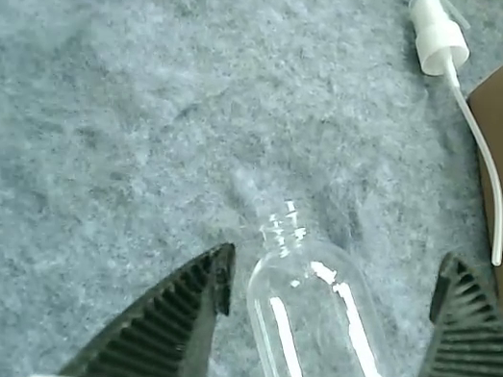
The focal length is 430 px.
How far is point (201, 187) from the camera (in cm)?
17.4
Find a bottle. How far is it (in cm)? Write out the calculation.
Location: (321, 344)
Edges: (252, 325), (368, 294)
Apparent size = sqrt((368 - 252)**2 + (325 - 294)**2) = 120 px
Real size ~ 4.9 cm
Distance from the camera = focal length * real size / apparent size = 430 * 4.9 / 120 = 17.6 cm
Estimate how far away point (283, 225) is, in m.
0.177
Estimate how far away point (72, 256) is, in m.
0.153
